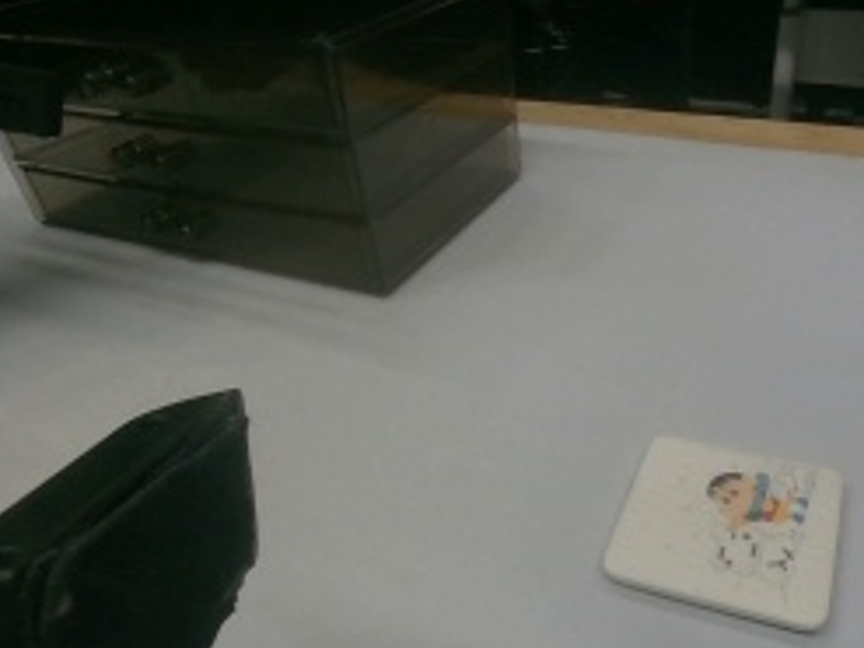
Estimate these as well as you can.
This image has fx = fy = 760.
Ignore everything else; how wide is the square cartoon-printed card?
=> Around 5.7 centimetres across.
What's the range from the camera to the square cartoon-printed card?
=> Its depth is about 21.0 centimetres.
